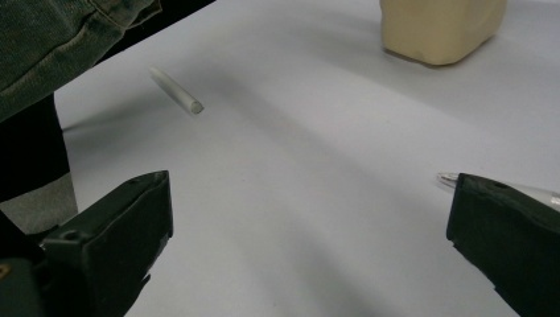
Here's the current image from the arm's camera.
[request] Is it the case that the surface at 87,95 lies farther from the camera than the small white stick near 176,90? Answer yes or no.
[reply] yes
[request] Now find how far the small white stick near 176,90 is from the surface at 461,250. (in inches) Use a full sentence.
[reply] The distance of the surface at 461,250 from the small white stick near 176,90 is about 13 inches.
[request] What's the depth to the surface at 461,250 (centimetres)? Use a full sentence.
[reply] The distance from the camera to the surface at 461,250 is 8 centimetres.
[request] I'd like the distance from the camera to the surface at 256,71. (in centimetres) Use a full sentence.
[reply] The surface at 256,71 lies at roughly 32 centimetres from the camera.
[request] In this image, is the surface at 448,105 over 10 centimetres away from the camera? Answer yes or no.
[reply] yes
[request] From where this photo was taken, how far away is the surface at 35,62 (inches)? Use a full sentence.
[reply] From the viewpoint of this photo, the surface at 35,62 is 11 inches away.
